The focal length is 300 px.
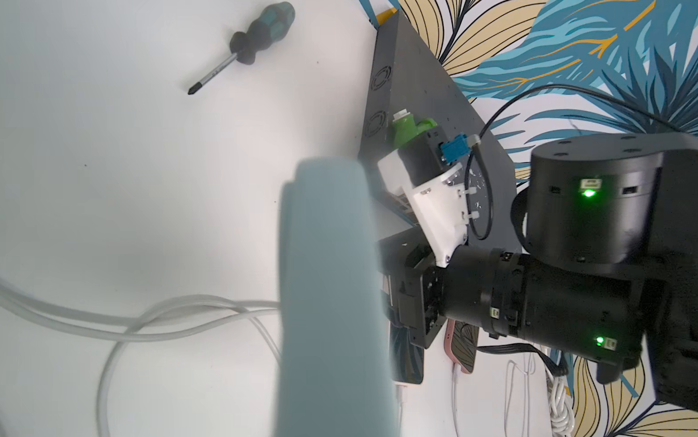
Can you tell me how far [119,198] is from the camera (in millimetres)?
195

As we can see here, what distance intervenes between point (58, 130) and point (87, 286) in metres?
0.097

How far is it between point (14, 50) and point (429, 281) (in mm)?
320

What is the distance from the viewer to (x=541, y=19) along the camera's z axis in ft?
1.714

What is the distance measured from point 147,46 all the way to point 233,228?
0.154 metres

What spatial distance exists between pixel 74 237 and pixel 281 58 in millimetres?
267

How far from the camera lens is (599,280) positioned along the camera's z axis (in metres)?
0.204

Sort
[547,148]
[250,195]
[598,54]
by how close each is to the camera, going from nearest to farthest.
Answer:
1. [547,148]
2. [250,195]
3. [598,54]

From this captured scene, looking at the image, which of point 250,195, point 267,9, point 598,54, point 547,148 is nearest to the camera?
point 547,148

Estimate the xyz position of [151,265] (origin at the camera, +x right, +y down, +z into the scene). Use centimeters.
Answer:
(-14.2, 3.1, 20.0)

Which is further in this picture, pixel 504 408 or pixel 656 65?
pixel 656 65

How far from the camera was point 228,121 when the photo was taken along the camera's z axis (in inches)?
10.78

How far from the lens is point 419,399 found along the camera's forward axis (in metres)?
0.376

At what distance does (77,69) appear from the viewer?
19.6 centimetres

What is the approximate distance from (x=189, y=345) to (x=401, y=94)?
38.4 centimetres

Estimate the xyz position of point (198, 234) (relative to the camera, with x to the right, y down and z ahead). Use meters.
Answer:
(-0.121, 0.012, 0.229)

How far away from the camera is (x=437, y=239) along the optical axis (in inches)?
9.73

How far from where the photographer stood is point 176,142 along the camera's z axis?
0.234 m

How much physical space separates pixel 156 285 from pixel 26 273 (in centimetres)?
6.9

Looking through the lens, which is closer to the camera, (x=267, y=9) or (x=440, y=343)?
(x=267, y=9)

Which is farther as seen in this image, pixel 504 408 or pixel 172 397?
pixel 504 408

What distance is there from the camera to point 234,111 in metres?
0.281

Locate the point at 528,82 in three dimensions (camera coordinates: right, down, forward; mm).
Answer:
(332, -237, 615)
